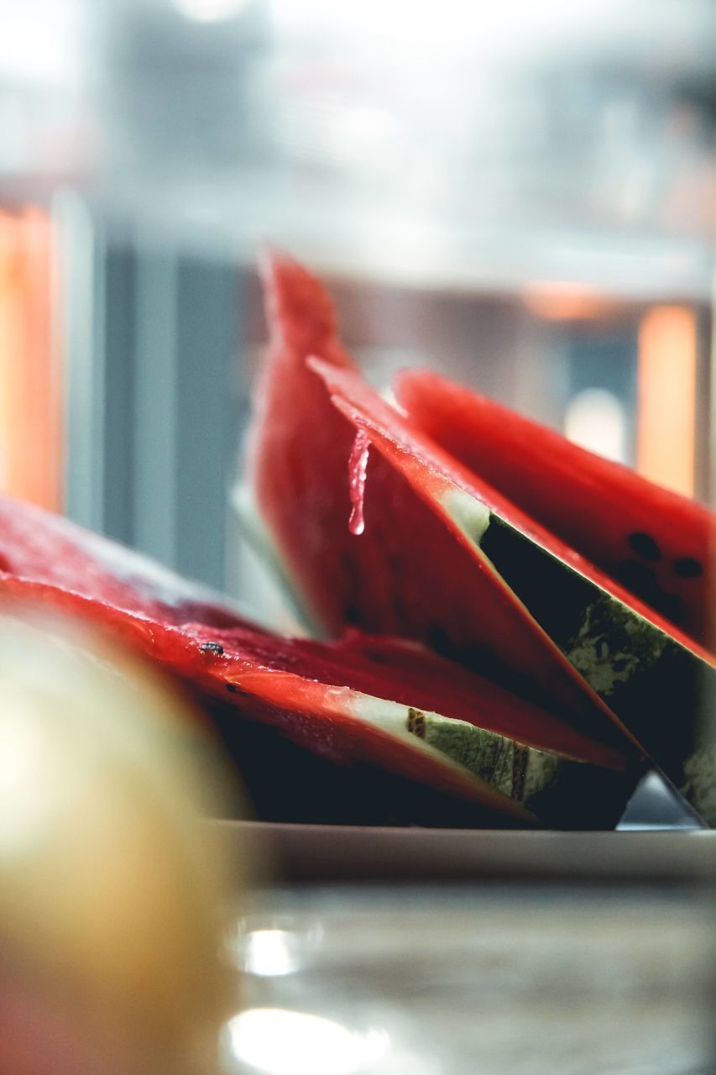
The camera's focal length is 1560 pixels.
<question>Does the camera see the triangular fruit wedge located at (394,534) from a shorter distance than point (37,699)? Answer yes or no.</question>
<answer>No</answer>
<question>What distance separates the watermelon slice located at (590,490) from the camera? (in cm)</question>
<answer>The depth is 42.5 centimetres.</answer>
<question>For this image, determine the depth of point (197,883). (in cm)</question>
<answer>Close to 37.2 centimetres.</answer>
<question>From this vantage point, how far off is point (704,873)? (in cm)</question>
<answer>About 39.0 centimetres.</answer>
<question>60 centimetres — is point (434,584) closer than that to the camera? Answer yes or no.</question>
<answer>Yes</answer>
